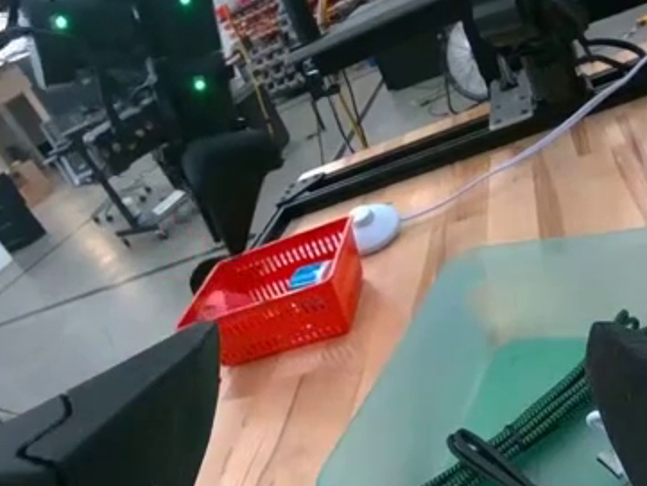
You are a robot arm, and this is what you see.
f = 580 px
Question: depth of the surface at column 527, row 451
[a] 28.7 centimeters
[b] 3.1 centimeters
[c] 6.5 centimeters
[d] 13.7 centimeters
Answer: a

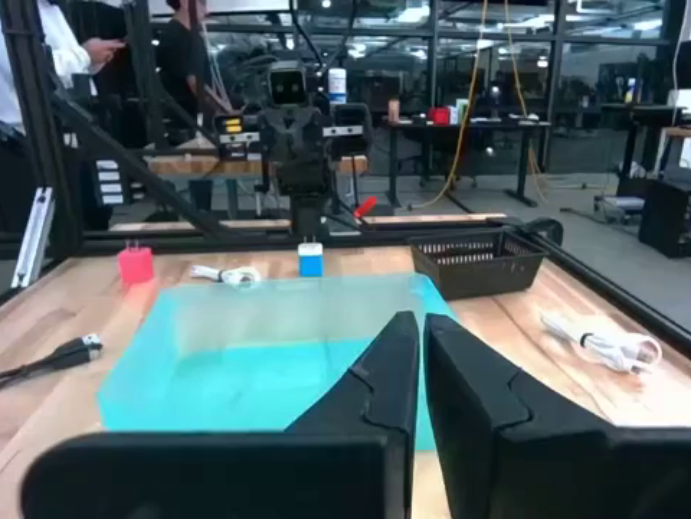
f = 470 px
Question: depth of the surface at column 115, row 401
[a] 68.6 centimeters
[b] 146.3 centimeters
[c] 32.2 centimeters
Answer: c

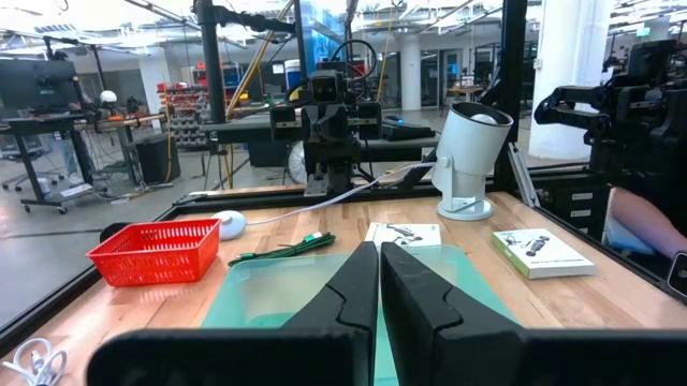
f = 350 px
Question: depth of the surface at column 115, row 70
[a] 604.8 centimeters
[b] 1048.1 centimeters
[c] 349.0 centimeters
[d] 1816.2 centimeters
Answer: c

